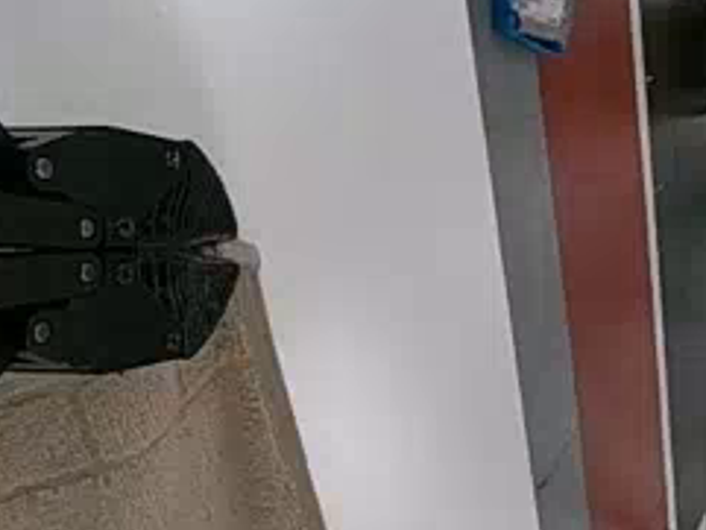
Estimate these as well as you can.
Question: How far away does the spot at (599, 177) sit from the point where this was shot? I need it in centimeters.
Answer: 237.8

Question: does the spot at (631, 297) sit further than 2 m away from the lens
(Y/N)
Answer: Y

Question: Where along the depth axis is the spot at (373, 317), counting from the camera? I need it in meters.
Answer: 0.384

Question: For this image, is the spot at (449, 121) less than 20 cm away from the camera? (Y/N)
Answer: N

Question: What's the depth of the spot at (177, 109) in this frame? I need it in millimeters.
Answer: 299

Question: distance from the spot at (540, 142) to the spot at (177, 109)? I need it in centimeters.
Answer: 190.2

